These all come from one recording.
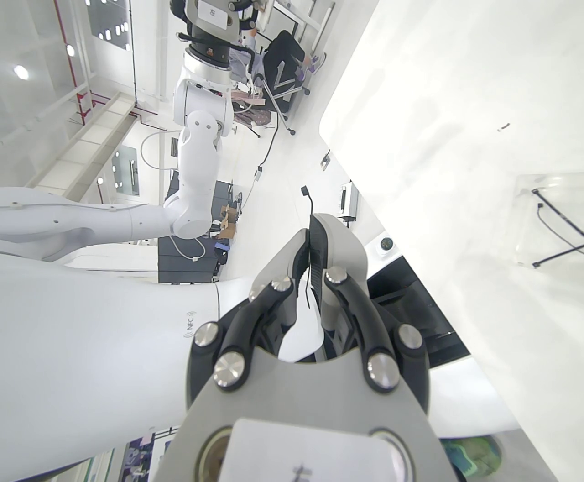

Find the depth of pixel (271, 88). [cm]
227 cm.
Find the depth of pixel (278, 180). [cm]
284 cm.
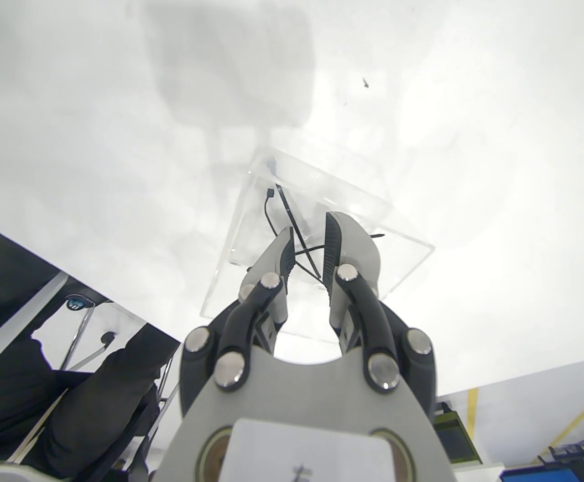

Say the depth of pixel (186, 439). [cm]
5 cm.
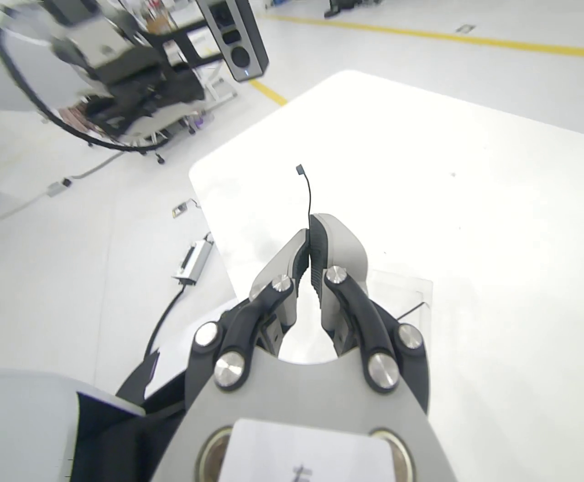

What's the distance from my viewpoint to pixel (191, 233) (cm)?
145 cm.
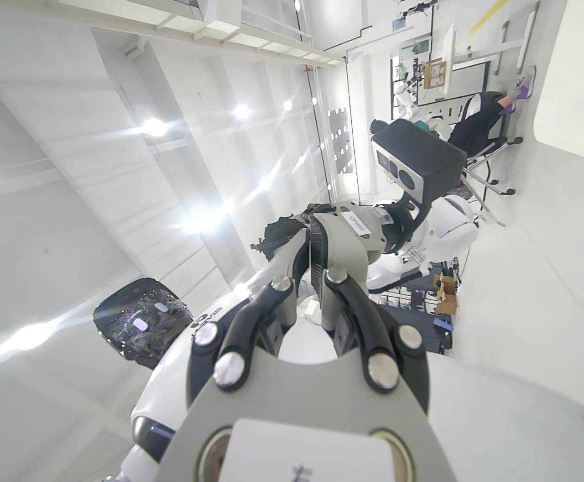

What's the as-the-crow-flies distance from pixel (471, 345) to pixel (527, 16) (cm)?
361 cm.
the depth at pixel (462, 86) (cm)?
268 cm.
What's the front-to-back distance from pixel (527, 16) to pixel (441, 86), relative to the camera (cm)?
62 cm.
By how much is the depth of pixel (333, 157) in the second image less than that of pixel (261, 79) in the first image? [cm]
202 cm.
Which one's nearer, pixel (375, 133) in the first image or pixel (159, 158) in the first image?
Pixel (375, 133) in the first image.
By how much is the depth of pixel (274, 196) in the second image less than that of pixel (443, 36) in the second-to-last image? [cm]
176 cm.
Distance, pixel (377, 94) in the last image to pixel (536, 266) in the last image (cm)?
554 cm.
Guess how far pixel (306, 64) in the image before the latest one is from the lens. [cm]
244 cm.
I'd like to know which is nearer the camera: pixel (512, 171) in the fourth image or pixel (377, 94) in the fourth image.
Pixel (512, 171) in the fourth image.
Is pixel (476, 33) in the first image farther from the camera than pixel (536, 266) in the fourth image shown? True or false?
False.
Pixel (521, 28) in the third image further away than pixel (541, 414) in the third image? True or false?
True.
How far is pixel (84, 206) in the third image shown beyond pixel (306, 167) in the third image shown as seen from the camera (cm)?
166 cm.
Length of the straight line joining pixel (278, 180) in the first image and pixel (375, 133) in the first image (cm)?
250 cm.
